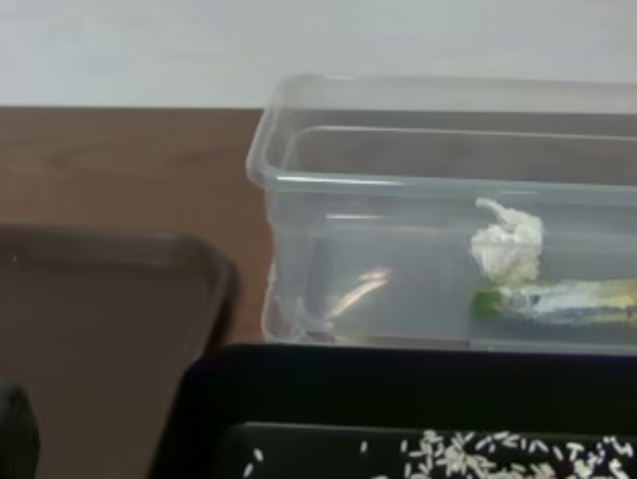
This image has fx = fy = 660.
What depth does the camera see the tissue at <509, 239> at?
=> 319 millimetres
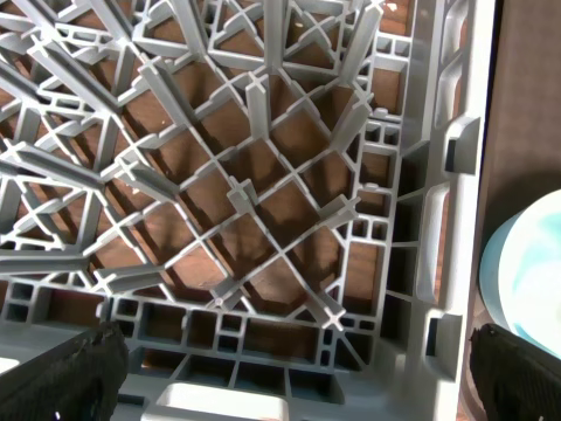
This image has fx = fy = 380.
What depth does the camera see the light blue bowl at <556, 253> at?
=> 263 millimetres
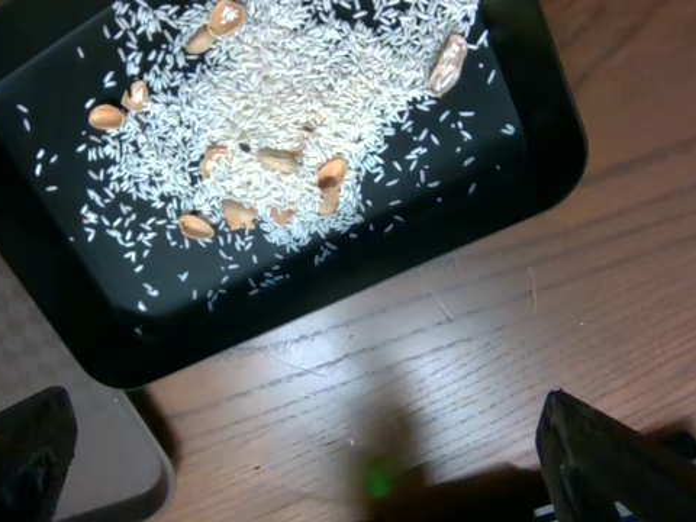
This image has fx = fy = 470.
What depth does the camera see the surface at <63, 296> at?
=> 244 millimetres
